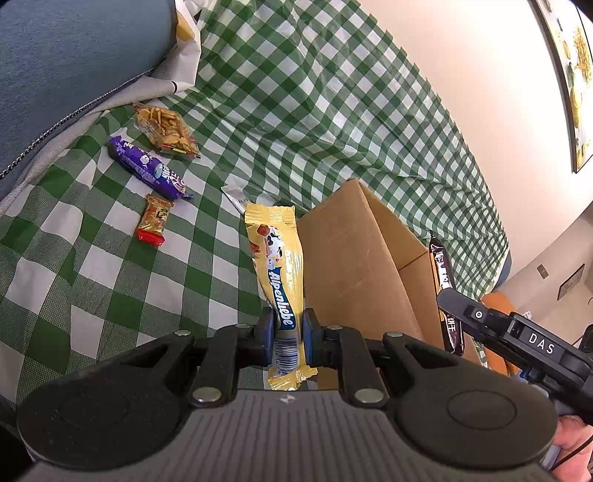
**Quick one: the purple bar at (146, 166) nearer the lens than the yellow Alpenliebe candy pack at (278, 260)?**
No.

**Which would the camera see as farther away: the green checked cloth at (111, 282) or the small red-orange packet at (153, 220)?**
The small red-orange packet.

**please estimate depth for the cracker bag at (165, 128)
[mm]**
312 mm.

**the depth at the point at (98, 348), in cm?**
14.4 cm.

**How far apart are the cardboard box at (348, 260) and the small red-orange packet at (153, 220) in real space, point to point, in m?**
0.226 m.

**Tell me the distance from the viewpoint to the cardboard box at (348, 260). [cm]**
33.4 cm.

